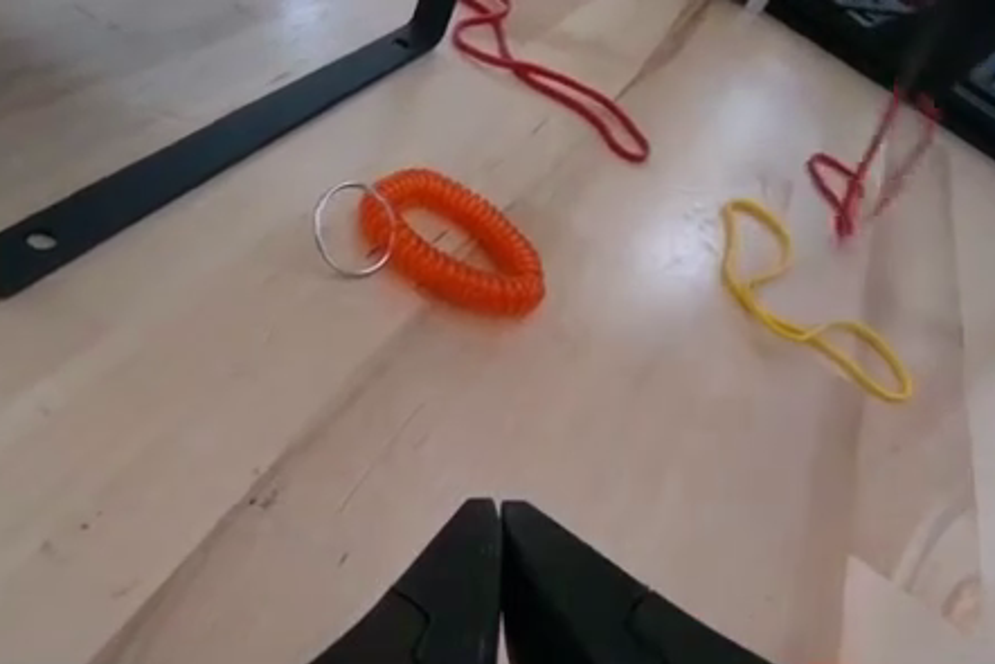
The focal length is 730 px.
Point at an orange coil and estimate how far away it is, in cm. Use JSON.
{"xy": [498, 293], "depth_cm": 20.5}
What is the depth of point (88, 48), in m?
0.22
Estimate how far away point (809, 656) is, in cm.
17.8
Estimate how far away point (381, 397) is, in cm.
17.7
